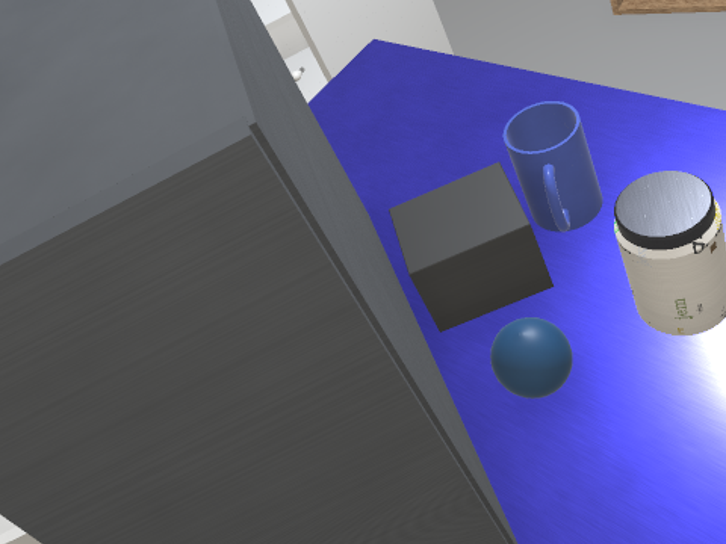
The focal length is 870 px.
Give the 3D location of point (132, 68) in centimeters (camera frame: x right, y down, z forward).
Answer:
(-11.5, -10.2, 42.7)

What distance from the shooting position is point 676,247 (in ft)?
2.115

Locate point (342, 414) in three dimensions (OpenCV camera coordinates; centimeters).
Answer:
(-1.1, 7.7, 47.4)

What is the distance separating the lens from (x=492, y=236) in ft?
2.481

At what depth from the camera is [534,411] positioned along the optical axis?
0.734 meters

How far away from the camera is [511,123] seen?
0.818 m

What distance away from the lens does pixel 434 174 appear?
3.198 ft

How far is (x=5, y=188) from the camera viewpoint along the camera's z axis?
1.301 feet

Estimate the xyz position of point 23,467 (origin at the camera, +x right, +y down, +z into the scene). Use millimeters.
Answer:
(-169, 97, 435)

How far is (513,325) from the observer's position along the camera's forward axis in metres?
0.717

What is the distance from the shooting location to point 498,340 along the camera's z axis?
719mm

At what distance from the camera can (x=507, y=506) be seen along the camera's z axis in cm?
68.9
